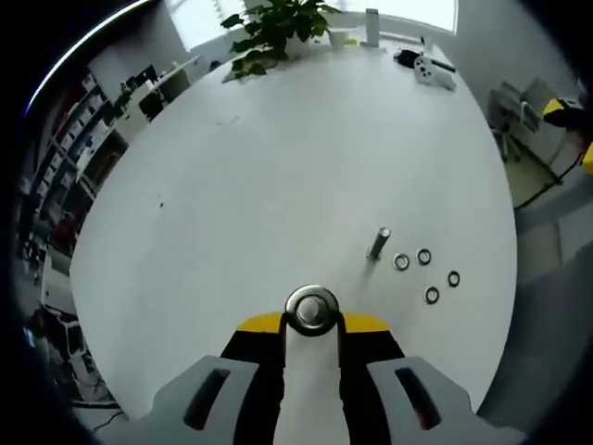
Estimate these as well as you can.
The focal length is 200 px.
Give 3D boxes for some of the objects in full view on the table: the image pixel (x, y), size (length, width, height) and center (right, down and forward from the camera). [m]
1. metal bolt: [384, 234], [0.012, 0.010, 0.060], [0.075, 0.022, 0.172] m

